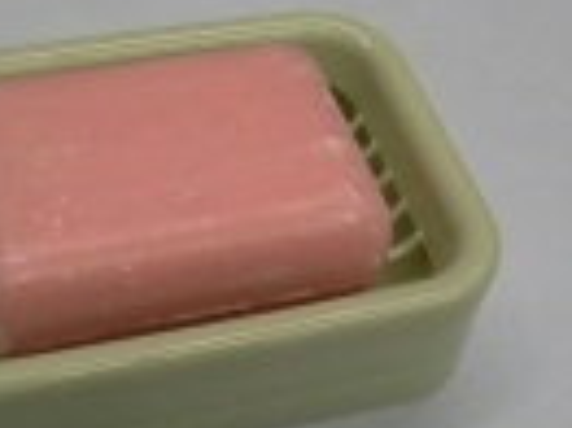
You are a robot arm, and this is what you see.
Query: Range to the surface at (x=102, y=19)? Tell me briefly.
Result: 26.3 cm.
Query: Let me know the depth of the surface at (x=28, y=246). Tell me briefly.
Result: Estimated at 15.6 cm.
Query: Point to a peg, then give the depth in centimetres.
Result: There isn't a peg in this view.
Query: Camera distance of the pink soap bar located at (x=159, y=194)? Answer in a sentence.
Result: It's about 16.7 cm away.
